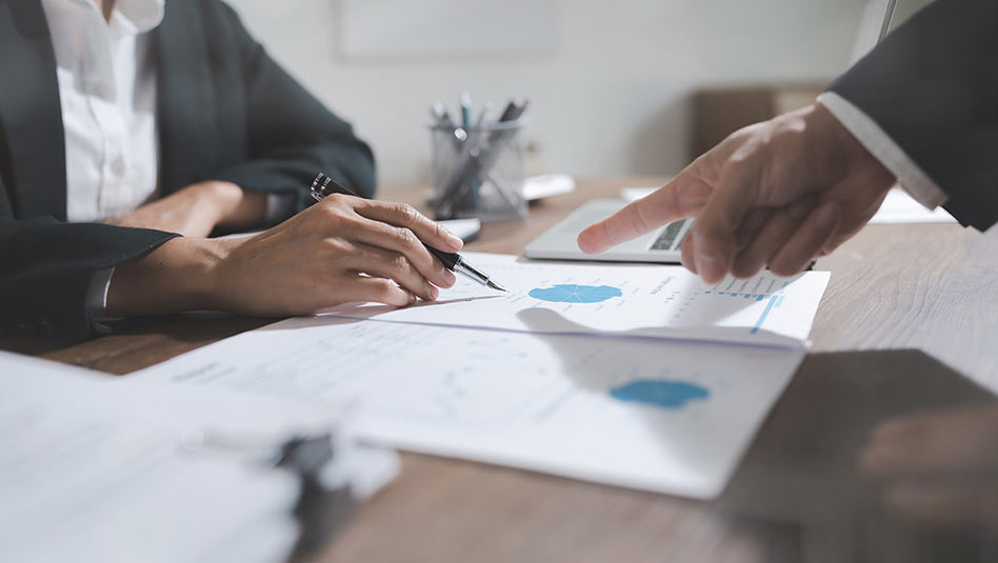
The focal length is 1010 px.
Ranking the laptop seen at (622, 252) and the white paper document seen at (514, 396) by distance from the camera, which comes out farther?

The more distant is the laptop.

Actual length of the white paper document seen at (514, 396), please.

My estimate is 275 mm.

Distance from the black pen seen at (444, 257) to the laptop seen at (622, 252)?

Best guess: 151 mm.

